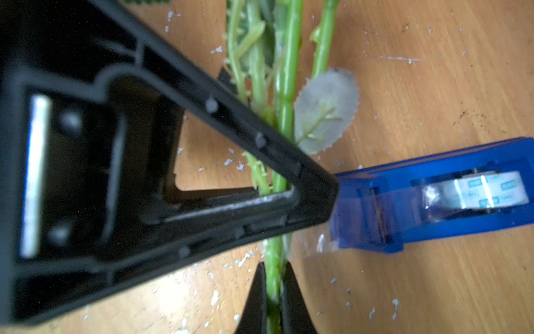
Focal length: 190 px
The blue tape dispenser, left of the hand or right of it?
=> right
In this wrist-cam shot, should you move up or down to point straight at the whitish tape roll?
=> up
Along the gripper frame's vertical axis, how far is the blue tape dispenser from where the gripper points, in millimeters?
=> 14 mm up
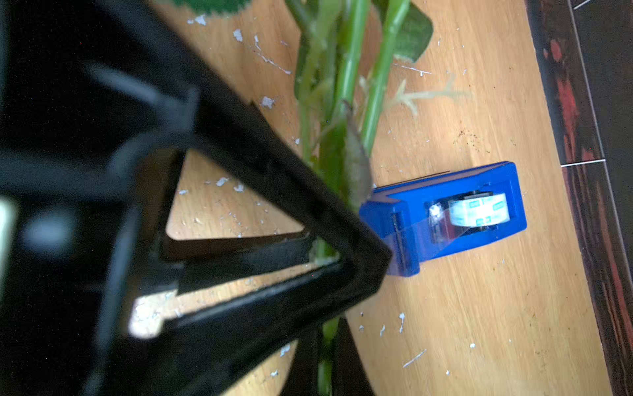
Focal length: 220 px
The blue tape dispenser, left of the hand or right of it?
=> right
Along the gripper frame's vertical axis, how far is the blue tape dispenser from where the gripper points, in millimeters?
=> 4 mm up
